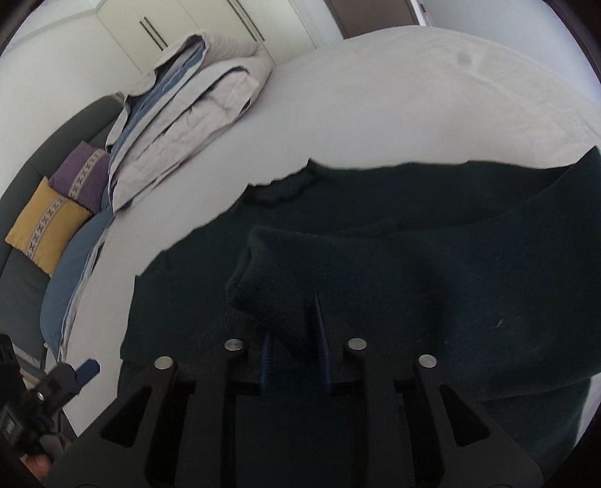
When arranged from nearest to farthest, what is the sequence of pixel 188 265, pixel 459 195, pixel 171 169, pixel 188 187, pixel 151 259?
pixel 459 195, pixel 188 265, pixel 151 259, pixel 188 187, pixel 171 169

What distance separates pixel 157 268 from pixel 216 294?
9.0 cm

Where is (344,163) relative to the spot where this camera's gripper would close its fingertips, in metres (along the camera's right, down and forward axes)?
(0.042, -0.104, 0.067)

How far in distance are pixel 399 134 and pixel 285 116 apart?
213mm

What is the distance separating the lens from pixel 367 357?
2.71 inches

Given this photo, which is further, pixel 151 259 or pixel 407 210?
pixel 151 259

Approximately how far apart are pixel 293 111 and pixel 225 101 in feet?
0.69

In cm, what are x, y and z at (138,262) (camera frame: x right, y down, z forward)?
(-22.9, 3.5, 27.6)

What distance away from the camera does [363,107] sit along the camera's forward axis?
0.25 m

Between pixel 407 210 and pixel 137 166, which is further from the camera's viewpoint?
pixel 137 166

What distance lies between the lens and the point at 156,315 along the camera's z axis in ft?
0.54

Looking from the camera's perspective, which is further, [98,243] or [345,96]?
[98,243]

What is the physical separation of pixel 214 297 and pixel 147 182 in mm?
535

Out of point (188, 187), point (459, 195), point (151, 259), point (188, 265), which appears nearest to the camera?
point (459, 195)

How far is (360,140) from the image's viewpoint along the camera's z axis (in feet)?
0.68

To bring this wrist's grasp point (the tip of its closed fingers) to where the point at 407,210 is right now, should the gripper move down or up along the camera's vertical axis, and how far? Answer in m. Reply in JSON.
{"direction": "up", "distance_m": 0.053}

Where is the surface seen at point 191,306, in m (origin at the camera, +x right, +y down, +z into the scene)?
(-0.080, 0.052, 0.158)

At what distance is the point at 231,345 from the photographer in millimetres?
77

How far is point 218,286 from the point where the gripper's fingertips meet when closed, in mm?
66

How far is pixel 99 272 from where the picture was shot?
367 millimetres

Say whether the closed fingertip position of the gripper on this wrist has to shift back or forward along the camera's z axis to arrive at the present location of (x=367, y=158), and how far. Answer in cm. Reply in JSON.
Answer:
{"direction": "forward", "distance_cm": 5.7}

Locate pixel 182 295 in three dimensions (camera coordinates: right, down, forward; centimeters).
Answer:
(-9.3, 4.7, 16.8)

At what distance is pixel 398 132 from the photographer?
19.0 centimetres

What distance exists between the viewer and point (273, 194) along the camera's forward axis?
0.17m

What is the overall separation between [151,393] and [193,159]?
0.47 metres

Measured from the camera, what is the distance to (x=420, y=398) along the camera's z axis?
0.05 metres

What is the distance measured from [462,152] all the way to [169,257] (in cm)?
28.0
